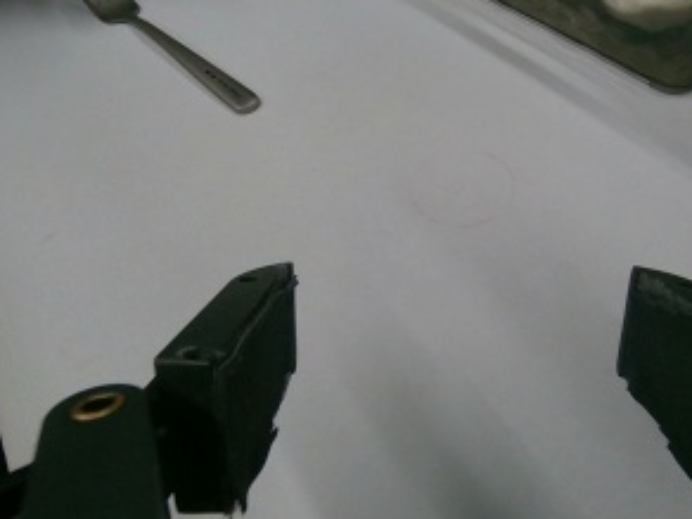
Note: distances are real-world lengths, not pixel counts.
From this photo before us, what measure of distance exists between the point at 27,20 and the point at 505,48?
292 mm

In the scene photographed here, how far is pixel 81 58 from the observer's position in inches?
11.86

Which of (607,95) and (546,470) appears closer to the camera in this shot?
(546,470)

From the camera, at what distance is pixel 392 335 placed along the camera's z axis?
0.527ft

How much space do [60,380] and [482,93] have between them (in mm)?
193

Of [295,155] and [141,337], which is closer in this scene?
[141,337]

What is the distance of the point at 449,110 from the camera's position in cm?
21.8

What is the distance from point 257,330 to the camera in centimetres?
7.8

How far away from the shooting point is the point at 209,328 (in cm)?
7.6

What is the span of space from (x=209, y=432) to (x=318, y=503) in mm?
80

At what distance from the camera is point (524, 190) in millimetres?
183

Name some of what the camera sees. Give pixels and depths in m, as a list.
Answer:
- fork (190,65): 0.276 m

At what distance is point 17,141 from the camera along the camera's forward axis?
26.4cm

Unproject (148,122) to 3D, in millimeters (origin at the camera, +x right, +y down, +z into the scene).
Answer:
(-92, -65, 254)

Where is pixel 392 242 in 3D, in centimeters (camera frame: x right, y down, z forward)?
(1.7, -0.6, 18.2)

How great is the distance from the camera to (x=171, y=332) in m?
0.18

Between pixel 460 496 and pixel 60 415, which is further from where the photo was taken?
pixel 460 496

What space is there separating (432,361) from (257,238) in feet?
0.27
